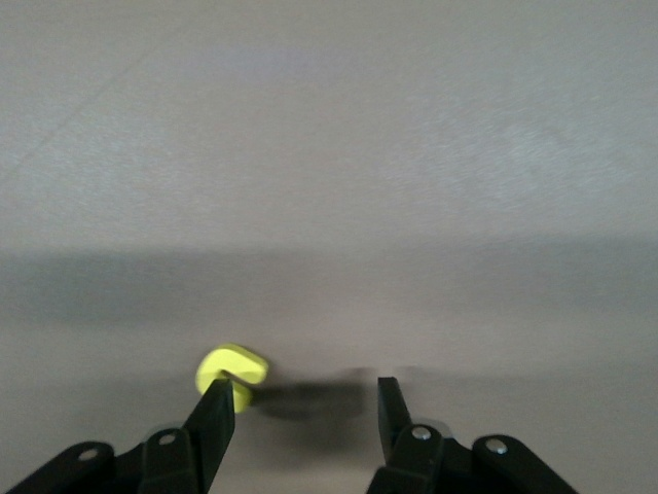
Question: The small yellow letter at pixel <233, 368>: left or right of the hand?
Answer: left

